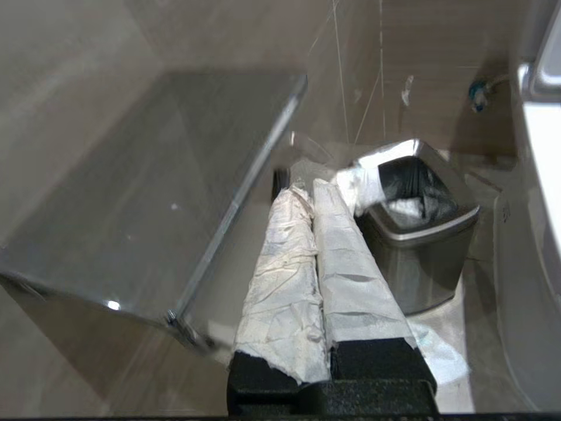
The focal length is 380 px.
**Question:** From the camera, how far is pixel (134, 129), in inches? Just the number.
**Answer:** 8.4

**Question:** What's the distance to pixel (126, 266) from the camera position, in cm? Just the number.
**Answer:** 15.0

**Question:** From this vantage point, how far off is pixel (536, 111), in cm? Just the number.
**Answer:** 57.9

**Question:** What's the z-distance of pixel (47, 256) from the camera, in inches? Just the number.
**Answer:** 6.4

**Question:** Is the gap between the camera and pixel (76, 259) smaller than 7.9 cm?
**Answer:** No.

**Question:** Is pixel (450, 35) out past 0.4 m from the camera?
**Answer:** Yes.

